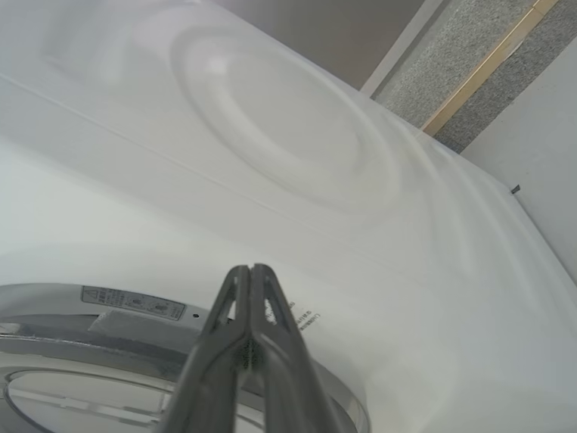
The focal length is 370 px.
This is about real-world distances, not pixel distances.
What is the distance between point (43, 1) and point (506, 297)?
50.3 centimetres

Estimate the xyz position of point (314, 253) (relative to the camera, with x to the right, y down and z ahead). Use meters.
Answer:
(0.017, 0.026, 0.262)

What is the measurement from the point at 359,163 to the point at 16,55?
318 mm

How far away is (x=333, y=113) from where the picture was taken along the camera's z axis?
18.45 inches

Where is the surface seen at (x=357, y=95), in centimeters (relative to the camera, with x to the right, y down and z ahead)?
(10.1, -18.0, 57.0)

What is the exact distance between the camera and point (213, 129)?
0.295m

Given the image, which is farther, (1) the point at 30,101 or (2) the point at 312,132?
(2) the point at 312,132

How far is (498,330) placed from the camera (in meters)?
0.337

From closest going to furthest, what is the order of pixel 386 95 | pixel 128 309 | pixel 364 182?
pixel 128 309 < pixel 364 182 < pixel 386 95

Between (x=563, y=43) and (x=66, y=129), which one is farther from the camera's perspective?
(x=563, y=43)

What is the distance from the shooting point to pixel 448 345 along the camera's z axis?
283 millimetres

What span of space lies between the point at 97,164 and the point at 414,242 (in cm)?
27.8

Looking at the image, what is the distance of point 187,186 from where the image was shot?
0.235 metres

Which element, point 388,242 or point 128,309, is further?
point 388,242

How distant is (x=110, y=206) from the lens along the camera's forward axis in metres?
0.206

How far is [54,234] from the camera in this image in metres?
0.220

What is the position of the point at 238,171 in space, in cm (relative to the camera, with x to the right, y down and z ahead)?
(-3.8, -3.4, 27.6)

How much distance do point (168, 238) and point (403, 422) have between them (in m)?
0.292

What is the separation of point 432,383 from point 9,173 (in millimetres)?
339

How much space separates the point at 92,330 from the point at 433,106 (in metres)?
0.833

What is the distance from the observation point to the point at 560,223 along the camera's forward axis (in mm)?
624

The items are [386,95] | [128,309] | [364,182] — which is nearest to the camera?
[128,309]

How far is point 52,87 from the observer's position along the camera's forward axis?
0.224m
